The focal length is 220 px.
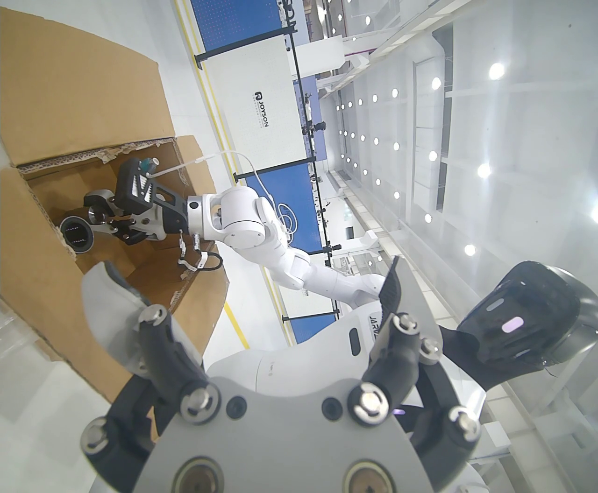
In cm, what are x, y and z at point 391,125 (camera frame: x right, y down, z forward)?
(306.9, -361.3, 633.9)

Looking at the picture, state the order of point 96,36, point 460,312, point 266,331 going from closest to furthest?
point 96,36, point 266,331, point 460,312

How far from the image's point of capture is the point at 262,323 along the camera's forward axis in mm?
3384

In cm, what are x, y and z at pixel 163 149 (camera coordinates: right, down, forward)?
(-23.2, -19.2, 41.4)

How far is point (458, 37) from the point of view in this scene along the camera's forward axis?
380.2 cm

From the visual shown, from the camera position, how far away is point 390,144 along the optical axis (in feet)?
21.570

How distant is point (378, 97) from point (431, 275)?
543.5 cm

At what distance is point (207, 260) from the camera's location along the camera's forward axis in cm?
45.7

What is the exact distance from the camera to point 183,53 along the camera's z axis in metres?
2.170

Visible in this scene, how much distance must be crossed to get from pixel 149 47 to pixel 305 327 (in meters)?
3.937

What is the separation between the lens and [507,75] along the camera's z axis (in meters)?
3.255

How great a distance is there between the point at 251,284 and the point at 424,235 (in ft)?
17.230

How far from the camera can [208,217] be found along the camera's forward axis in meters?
0.365

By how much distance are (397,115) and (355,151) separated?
1.926m

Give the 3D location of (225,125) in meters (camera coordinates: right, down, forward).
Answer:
(-0.765, -1.576, 2.789)

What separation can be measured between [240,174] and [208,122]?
0.769 metres

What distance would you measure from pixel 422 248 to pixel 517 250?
235.4 centimetres

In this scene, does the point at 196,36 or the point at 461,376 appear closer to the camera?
the point at 461,376

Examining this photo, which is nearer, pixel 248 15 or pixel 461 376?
pixel 461 376

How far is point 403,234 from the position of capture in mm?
6685

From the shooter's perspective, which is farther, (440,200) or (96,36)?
(440,200)

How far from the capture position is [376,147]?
709.5 cm

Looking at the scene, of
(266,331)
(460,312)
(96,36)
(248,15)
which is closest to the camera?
(96,36)
